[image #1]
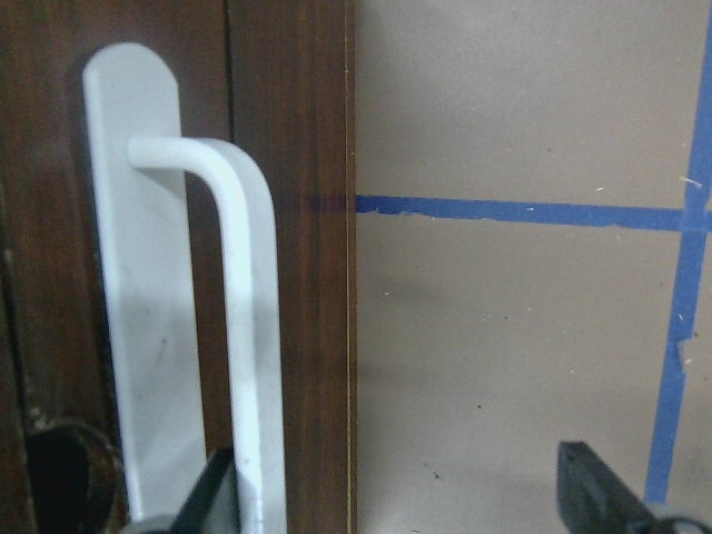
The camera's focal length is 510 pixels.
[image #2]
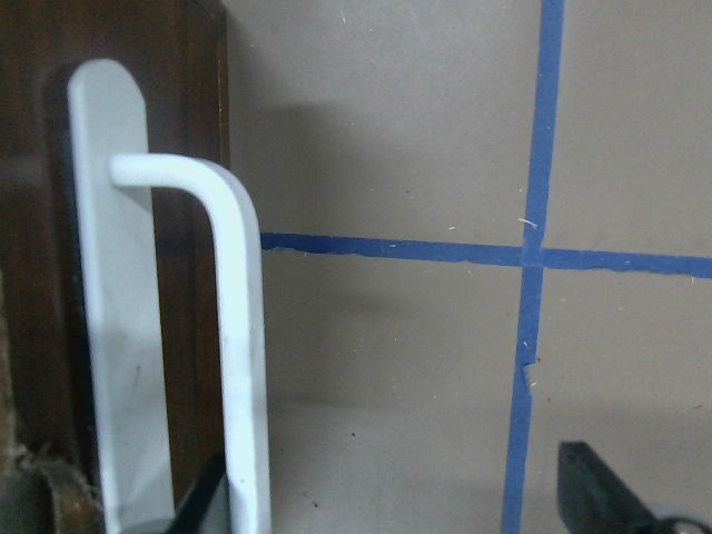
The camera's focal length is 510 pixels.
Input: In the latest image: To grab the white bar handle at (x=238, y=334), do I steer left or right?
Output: Left
